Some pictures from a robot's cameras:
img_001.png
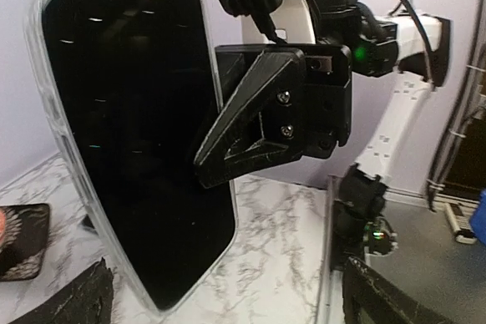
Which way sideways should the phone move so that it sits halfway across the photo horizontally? right
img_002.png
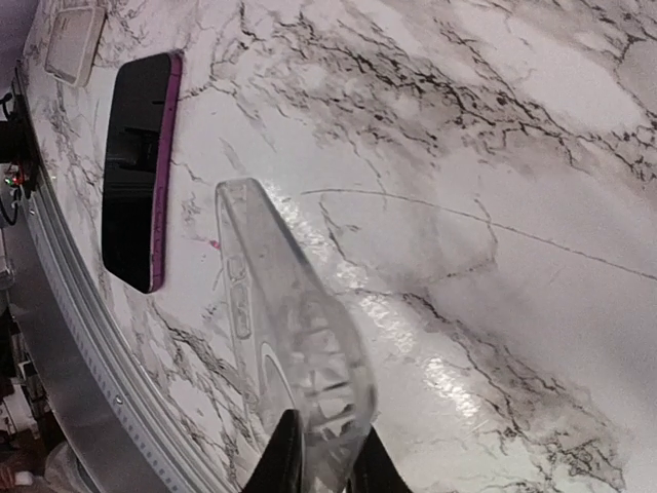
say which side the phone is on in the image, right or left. left
